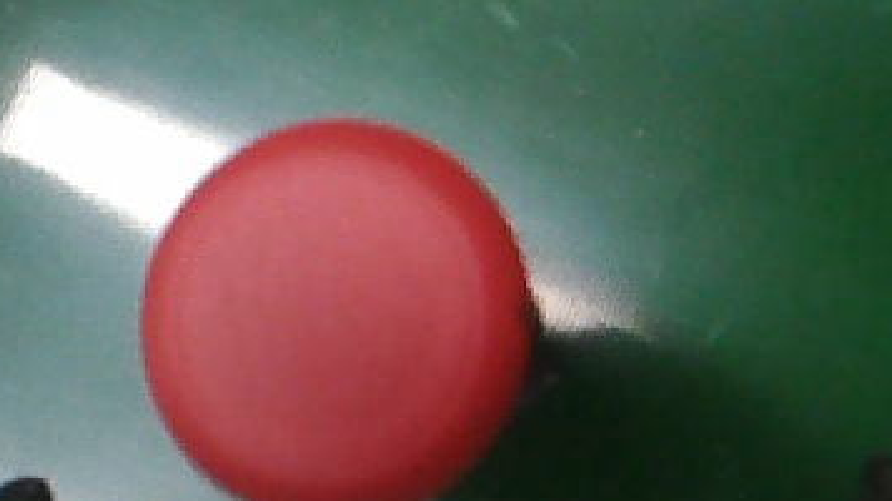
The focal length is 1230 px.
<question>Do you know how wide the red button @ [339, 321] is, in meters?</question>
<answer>0.030 m</answer>
